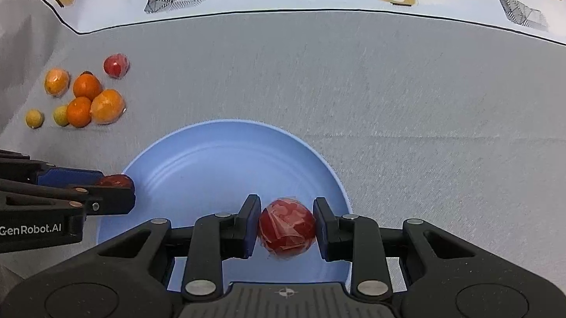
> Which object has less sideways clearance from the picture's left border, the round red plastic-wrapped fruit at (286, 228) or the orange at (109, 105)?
The orange
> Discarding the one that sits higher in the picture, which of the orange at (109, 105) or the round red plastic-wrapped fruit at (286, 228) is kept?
The round red plastic-wrapped fruit
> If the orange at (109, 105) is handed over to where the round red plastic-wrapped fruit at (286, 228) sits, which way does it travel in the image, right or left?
Right
